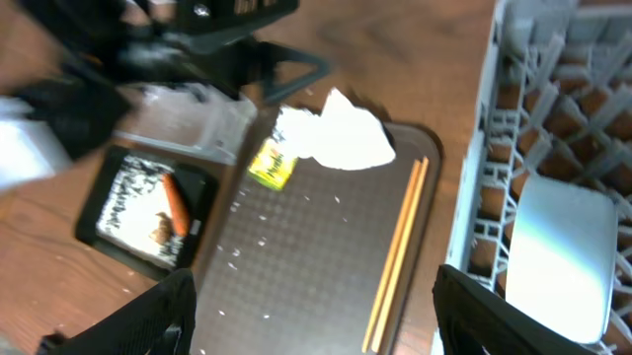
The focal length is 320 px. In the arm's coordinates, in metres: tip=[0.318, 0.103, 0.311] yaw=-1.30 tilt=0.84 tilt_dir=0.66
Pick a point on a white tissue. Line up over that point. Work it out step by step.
White tissue: pixel (339, 137)
Spot straight below the gripper: (422, 288)
Offset right in the picture ≈ -0.086 m
Offset up in the picture ≈ 0.194 m
Picture right, in the arm's axes = (cos(yaw), sin(yaw)) = (cos(-1.30), sin(-1.30)) = (0.267, -0.964)
Picture up, in the arm's axes = (-sin(yaw), cos(yaw)) = (0.964, 0.267)
Move = offset right × picture right + offset up × picture up = -0.086 × (0.267, -0.964) + 0.194 × (0.964, 0.267) = (0.164, 0.135) m
New position = tip + move = (0.318, 0.103) + (0.164, 0.135) = (0.482, 0.238) m
Length of the move = √(0.164² + 0.135²) = 0.212 m
Lined up before moving (within 0.02 m)? 0.212 ≥ 0.02, so no
